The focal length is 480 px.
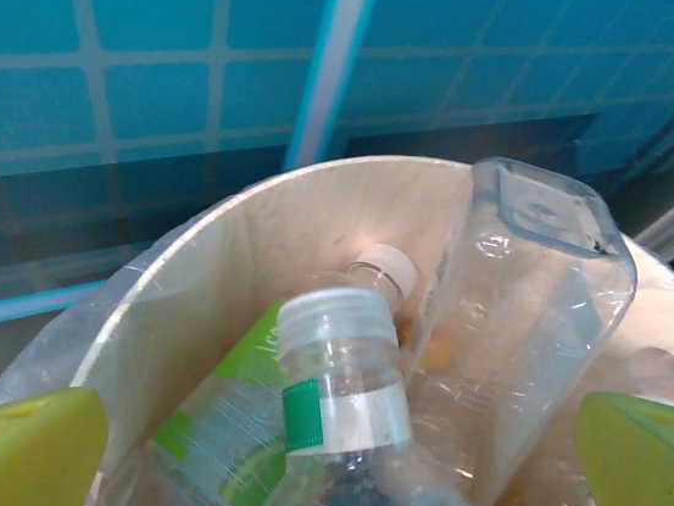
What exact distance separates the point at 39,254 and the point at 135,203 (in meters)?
0.047

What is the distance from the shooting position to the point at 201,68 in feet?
0.505

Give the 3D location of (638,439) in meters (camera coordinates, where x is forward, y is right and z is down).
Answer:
(0.076, 0.048, 0.030)

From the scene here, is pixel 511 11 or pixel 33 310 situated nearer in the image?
pixel 511 11

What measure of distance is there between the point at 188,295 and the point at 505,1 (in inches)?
6.45

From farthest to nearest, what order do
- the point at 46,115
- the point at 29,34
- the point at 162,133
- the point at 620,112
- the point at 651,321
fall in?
the point at 620,112 → the point at 651,321 → the point at 162,133 → the point at 46,115 → the point at 29,34

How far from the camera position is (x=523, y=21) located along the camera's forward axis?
0.192 m

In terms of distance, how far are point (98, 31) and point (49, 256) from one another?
0.110m

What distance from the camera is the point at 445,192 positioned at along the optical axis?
222 millimetres

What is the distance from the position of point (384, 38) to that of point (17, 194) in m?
0.144

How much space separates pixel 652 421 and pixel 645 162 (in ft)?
1.243

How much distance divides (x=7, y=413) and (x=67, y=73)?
0.337 feet

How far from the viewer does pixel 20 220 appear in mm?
177

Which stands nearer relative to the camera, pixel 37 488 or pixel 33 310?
pixel 37 488

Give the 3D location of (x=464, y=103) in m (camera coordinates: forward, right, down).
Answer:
(0.223, 0.061, -0.071)

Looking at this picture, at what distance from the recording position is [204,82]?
0.159 m

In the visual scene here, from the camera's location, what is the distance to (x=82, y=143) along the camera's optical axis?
0.160m

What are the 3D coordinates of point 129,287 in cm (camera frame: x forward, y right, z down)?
(14.5, -6.4, 1.0)

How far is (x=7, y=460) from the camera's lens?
2.67 inches

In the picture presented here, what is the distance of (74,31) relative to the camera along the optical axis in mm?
128

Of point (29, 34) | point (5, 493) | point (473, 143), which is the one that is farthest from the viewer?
point (473, 143)

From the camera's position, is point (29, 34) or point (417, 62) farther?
point (417, 62)

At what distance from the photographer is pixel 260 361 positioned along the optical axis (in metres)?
0.174
